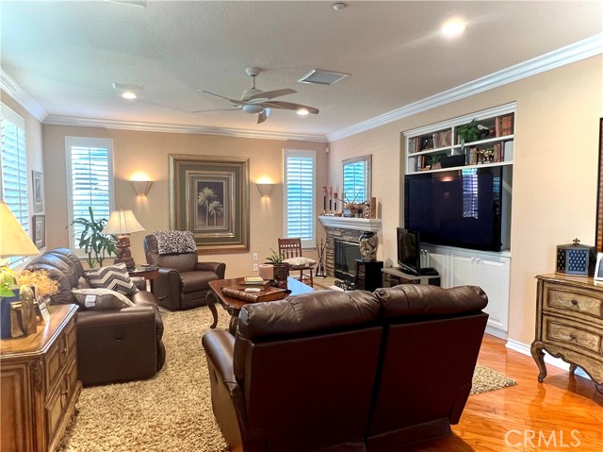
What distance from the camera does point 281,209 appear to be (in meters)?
7.36

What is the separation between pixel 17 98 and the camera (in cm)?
456

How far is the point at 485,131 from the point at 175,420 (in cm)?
418

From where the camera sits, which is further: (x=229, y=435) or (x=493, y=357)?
(x=493, y=357)

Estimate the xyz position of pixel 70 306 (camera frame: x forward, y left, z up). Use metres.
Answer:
(2.71, 1.61, -0.56)

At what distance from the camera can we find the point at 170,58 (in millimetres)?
3531

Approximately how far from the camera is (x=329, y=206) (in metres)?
7.50

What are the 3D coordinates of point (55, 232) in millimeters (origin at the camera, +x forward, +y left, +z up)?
(6012, 3798, -102)

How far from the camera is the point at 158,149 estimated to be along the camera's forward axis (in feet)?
21.4

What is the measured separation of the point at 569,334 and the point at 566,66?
2.27 m

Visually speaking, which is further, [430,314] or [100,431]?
[100,431]

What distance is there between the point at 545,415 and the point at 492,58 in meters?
2.96

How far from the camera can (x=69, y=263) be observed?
3.56 meters

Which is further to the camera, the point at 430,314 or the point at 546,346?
the point at 546,346

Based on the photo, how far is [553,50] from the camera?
3365 mm

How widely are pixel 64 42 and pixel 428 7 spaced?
9.32ft

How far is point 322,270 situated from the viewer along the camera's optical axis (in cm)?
762

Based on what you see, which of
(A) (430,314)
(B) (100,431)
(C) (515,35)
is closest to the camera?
(A) (430,314)

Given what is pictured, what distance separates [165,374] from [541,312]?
3.18m

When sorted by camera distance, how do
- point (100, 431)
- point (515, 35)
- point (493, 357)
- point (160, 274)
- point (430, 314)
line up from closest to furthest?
point (430, 314), point (100, 431), point (515, 35), point (493, 357), point (160, 274)

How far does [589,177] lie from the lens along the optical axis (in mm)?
3244

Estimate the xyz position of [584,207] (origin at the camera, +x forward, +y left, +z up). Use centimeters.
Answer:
(328, -238, 16)

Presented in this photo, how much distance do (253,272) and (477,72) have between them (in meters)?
4.82
